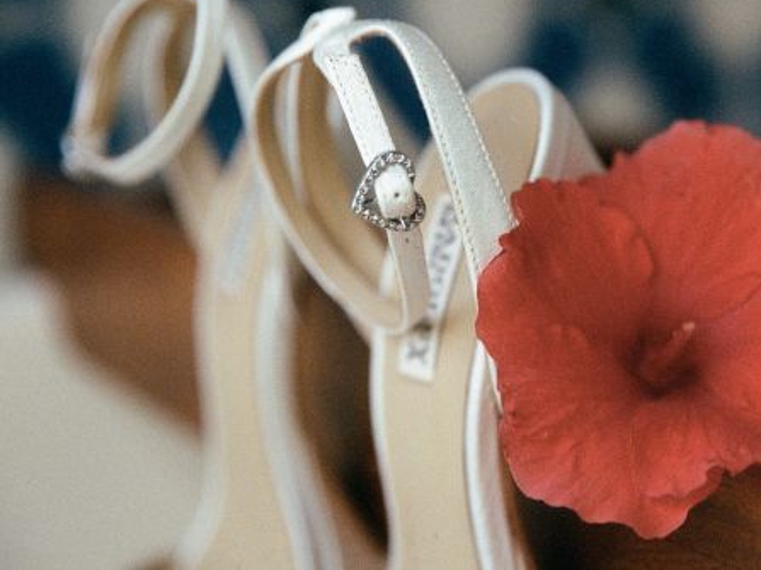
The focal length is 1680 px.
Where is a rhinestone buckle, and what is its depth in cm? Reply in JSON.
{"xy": [370, 201], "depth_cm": 36.7}
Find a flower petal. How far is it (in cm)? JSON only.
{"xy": [601, 439], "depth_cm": 36.0}
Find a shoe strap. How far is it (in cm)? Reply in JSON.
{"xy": [317, 162], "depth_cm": 47.4}
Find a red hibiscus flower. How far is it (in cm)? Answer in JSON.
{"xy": [675, 330], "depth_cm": 38.2}
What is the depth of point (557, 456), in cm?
35.8
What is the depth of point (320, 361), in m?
0.523
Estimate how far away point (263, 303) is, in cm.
52.0
